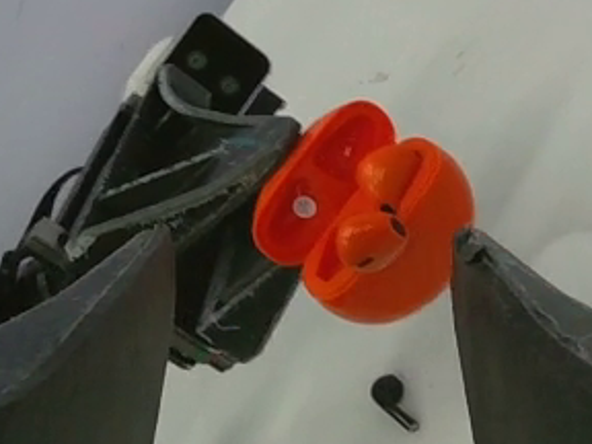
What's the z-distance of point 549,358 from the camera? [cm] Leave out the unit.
9
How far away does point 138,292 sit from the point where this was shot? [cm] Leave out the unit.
12
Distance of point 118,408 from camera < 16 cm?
yes
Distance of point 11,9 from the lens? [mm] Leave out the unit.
700
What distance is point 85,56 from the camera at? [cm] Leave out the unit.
75
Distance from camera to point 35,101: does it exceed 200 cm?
no
